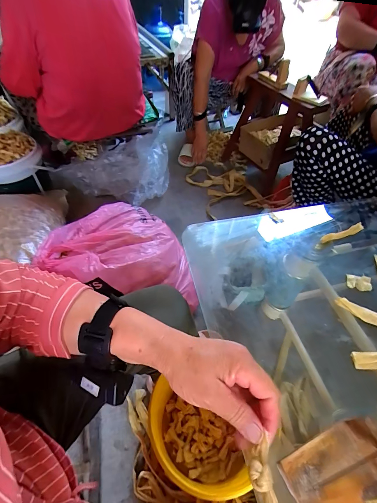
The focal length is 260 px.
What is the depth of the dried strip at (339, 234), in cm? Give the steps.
Edge pixels: (319, 242), (363, 226)
Real size ≈ 9.0 cm
Size in the image = √((363 - 319)² + (242 - 226)²) = 47 px
Depth = focal length × real size / size in the image = 260 × 9.0 / 47 = 49.8 cm
